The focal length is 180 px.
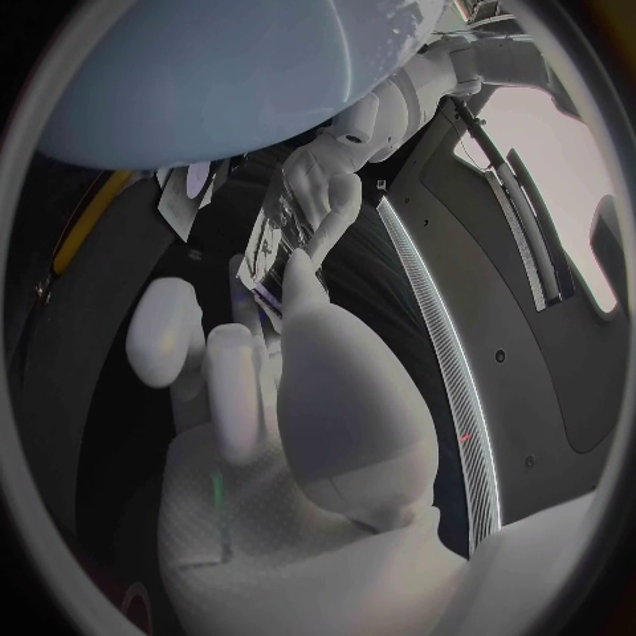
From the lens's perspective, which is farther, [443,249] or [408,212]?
[408,212]

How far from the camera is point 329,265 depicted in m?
1.029

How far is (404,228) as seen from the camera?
1.855 meters

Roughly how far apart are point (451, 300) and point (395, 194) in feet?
4.935

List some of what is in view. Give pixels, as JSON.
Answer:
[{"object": "packet", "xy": [270, 245]}]

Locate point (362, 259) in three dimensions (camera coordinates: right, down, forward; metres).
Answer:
(0.376, -0.358, 1.307)

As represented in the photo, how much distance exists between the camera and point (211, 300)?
567mm

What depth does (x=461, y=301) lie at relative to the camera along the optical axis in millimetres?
1175

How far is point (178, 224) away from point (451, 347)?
1.673 m

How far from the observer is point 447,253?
4.418 ft

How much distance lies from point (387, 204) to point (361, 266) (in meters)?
1.517

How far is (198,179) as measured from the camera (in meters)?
0.244

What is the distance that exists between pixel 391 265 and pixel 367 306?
0.752 metres

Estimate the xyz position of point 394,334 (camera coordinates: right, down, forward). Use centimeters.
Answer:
(52.5, 8.8, 108.7)

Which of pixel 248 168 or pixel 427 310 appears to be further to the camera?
pixel 427 310

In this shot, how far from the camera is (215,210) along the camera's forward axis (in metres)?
0.763

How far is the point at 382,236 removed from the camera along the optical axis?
1.839m

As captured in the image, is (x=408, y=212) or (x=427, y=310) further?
(x=408, y=212)
